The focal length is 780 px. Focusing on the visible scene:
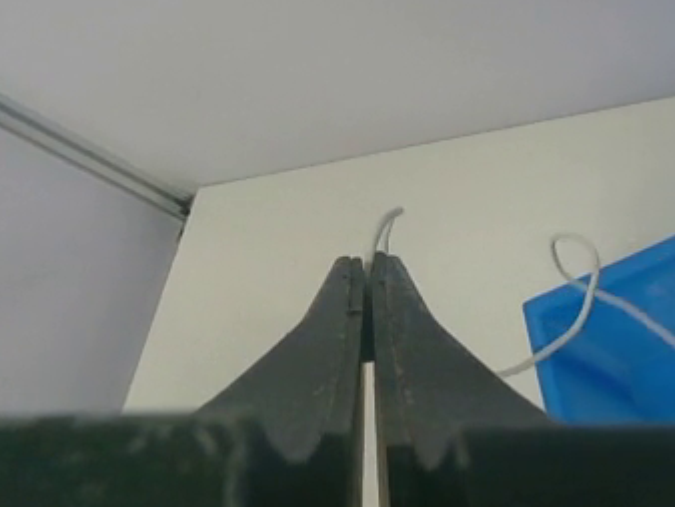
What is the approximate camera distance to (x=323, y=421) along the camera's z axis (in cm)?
7.7

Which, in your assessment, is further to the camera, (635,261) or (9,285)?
(9,285)

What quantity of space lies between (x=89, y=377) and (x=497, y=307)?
592mm

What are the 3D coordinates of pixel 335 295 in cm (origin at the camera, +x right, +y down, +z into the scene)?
(0.0, 0.6, 12.1)

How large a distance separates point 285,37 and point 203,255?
1.267 ft

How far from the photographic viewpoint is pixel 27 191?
0.960 m

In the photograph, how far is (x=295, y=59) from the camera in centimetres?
68.4

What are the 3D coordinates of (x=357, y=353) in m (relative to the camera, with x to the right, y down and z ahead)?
(0.003, 0.012, 0.097)

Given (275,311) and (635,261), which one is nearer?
(635,261)

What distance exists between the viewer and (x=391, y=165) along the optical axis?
791 mm

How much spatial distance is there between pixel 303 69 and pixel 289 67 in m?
0.013

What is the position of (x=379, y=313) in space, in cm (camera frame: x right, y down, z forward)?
(0.6, 0.8, 11.3)

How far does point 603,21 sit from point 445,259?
9.90 inches

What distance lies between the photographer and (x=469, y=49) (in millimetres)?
604

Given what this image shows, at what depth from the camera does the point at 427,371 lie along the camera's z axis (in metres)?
0.090

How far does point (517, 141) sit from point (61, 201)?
59.1 cm

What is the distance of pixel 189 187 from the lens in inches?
41.32

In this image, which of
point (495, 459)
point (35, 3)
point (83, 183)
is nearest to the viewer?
point (495, 459)

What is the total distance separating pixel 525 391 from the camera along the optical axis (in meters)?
0.586

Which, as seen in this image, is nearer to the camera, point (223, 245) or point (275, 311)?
point (275, 311)

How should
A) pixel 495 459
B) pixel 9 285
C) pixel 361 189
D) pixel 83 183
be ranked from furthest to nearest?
pixel 83 183 → pixel 9 285 → pixel 361 189 → pixel 495 459

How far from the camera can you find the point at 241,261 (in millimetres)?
909

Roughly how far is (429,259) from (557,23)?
24.7 centimetres
